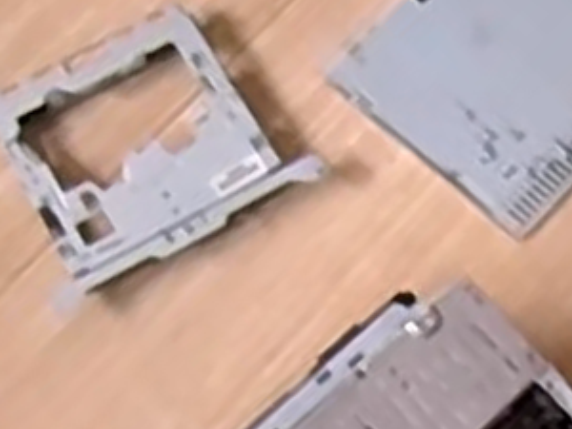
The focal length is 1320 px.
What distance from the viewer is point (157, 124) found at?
81.8 cm

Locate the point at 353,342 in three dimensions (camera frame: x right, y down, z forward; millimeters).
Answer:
(36, 69, 725)

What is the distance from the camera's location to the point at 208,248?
790mm

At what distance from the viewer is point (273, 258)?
790 mm

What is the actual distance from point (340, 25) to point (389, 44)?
0.111ft

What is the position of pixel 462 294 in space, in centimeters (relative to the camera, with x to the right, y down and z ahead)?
(7.6, 3.4, 57.9)

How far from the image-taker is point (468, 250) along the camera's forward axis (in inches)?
31.30

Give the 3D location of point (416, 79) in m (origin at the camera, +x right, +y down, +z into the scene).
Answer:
(0.082, -0.085, 0.837)

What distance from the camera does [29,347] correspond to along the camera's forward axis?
2.561ft

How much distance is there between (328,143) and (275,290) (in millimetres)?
102

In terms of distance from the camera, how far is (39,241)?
80.6cm

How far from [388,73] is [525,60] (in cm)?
8.8

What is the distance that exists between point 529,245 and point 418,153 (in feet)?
0.281

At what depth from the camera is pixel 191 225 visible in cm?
76.9

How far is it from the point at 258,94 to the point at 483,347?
0.309 m

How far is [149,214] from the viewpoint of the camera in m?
0.773

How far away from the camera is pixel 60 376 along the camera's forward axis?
77.4cm

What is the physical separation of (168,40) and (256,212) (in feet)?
0.399
